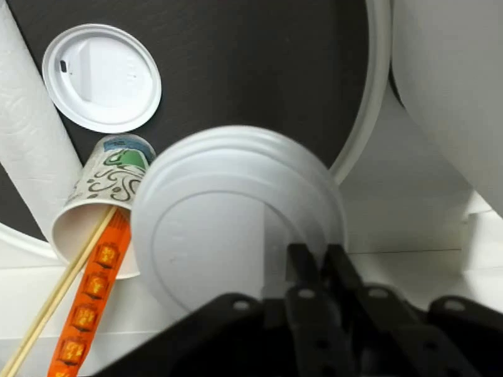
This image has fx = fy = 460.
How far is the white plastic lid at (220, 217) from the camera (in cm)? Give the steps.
Real size ≈ 8.2 cm
Endpoints: (132, 237), (338, 192)
Apparent size = √((338 − 132)² + (237 − 192)²) = 211 px
Distance = focal length × real size ÷ apparent size = 460 × 8.2 ÷ 211 = 17.9 cm
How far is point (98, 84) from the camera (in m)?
0.384
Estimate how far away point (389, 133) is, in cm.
45.3
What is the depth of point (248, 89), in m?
0.397
